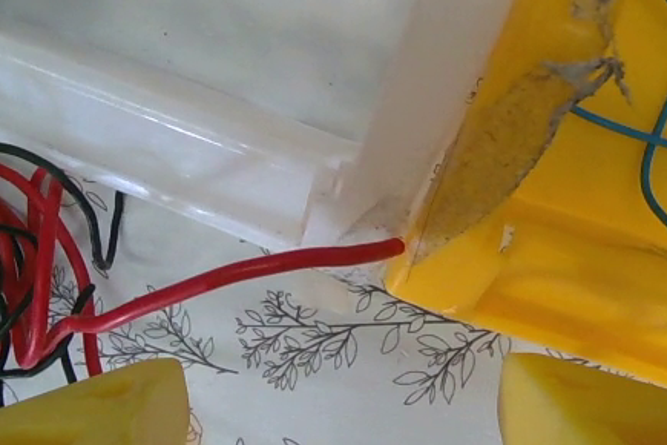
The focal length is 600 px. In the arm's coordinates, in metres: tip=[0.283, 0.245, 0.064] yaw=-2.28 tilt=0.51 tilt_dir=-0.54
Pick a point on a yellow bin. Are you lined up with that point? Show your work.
Yellow bin: at (638, 234)
Spot straight below the gripper: (359, 319)
Gap right in the image: about 0.063 m
Gap up in the image: about 0.020 m
Image right, in the arm's axes = (cos(yaw), sin(yaw)) = (cos(-2.28), sin(-2.28)) = (-0.651, -0.759)
Image up, in the arm's axes = (-sin(yaw), cos(yaw)) = (0.759, -0.651)
Move = gap right * image right + gap up * image up = 0.063 * (-0.651, -0.759) + 0.020 * (0.759, -0.651) = (-0.026, -0.061) m
Target = tip + move = (0.283, 0.245) + (-0.026, -0.061) = (0.257, 0.184) m
Length of the move = sqrt((-0.026)^2 + (-0.061)^2) = 0.066 m
Lined up (within 0.02 m)? 0.066 >= 0.02, so no
